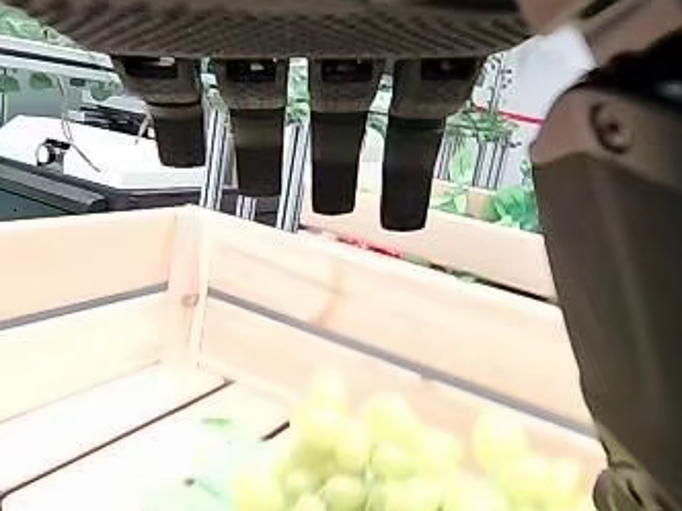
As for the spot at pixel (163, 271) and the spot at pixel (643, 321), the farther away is the spot at pixel (163, 271).
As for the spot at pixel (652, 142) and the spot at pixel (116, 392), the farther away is the spot at pixel (116, 392).
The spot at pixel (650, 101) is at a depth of 2.6 inches.
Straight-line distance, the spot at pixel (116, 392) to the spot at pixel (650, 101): 16.2 inches.
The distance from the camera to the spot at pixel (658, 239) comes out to 2.8 inches.
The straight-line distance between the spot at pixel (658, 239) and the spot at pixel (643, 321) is 0.5 inches.
